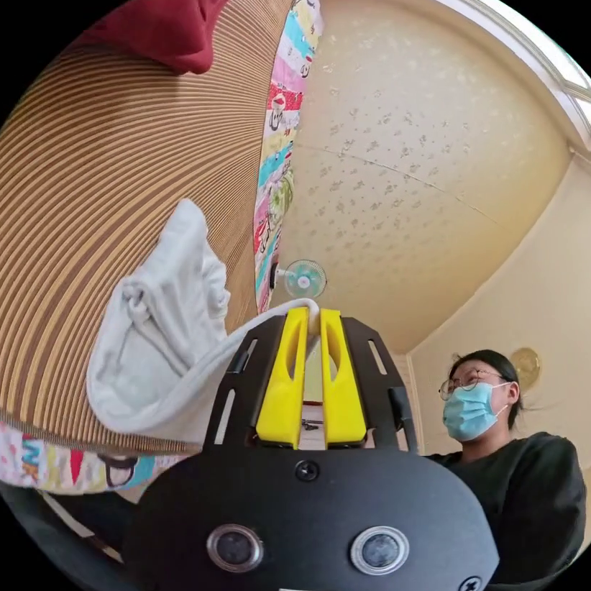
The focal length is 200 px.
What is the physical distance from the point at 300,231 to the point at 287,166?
2.183 feet

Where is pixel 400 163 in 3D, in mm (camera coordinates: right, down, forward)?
(813, -1094, 1307)

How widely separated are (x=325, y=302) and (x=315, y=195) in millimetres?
1404

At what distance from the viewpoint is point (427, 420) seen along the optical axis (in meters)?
2.63

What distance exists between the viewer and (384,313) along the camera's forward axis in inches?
107.84

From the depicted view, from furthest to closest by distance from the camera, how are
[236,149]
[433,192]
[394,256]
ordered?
[394,256]
[433,192]
[236,149]

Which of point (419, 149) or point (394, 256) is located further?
point (394, 256)

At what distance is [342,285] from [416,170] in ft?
4.92

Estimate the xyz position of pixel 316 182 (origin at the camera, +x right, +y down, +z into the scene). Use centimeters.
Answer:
(15.8, -94.8, 155.9)

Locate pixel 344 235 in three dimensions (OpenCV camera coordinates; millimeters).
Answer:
(466, -596, 1907)

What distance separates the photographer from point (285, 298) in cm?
258.7

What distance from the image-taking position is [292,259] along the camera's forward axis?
220.2 cm

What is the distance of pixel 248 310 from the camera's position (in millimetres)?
1164

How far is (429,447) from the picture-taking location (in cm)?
236.1

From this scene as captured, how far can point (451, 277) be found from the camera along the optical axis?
205.5 cm

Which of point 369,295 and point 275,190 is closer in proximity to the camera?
point 275,190

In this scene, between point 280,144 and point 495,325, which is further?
point 495,325

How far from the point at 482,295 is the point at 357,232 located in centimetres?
206.9

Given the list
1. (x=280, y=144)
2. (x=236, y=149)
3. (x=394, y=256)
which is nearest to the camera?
(x=236, y=149)

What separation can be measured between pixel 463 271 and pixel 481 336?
38.62 inches

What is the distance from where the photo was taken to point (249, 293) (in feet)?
3.80

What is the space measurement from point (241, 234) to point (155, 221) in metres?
0.53

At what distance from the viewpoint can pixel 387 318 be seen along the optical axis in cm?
282.0
